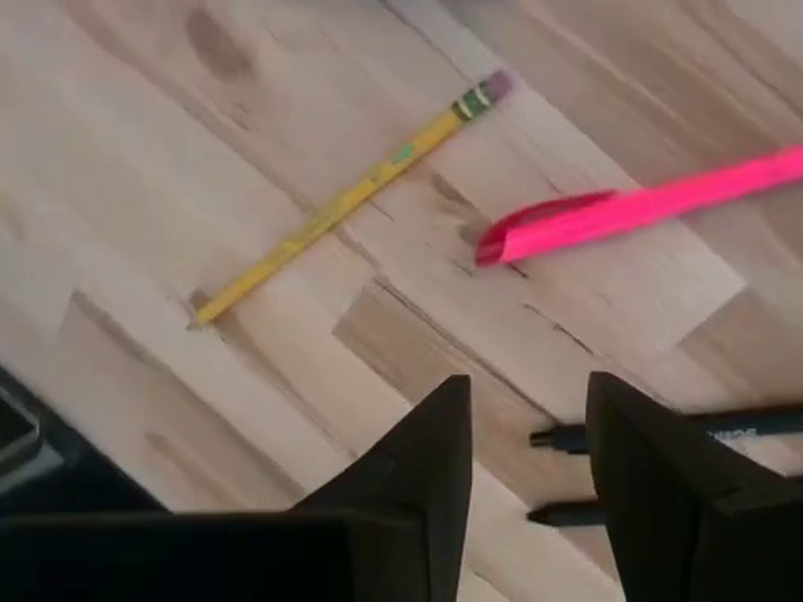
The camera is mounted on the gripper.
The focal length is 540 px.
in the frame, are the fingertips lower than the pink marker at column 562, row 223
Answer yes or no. yes
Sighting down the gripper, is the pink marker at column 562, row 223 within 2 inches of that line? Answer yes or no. yes
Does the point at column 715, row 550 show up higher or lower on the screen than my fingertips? lower
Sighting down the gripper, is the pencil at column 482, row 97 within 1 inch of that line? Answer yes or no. no
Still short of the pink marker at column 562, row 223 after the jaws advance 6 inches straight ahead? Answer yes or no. no
